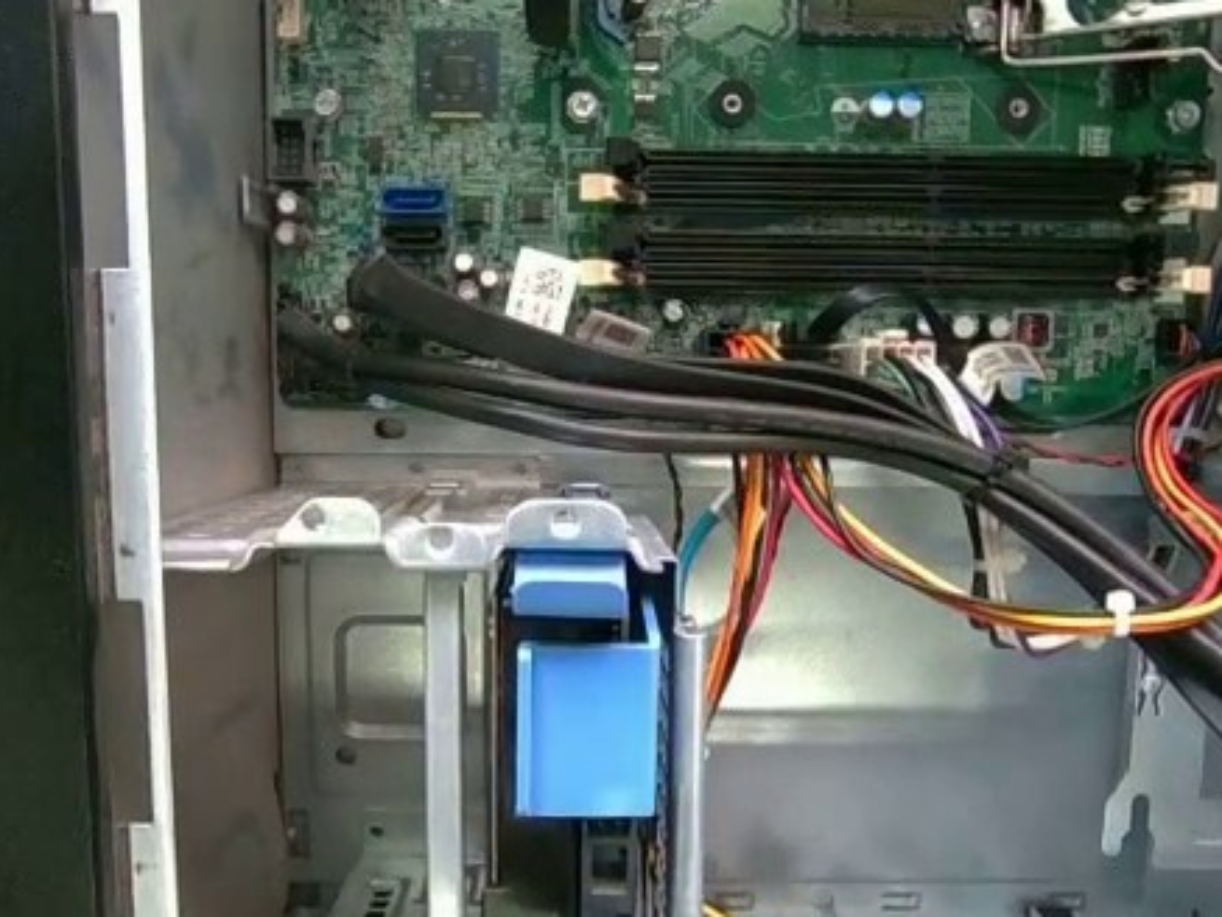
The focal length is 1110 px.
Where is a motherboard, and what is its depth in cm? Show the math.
Position in the image: (650, 104)
Edge pixels: (269, 141), (1203, 141)
Size in the image = 1203 − 269 = 934 px
Actual size ≈ 24.4 cm
Depth = focal length × actual size / size in the image = 1110 × 24.4 / 934 = 29.0 cm
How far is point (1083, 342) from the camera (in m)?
0.297
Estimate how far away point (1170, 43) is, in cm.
27.9
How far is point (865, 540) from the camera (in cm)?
23.8
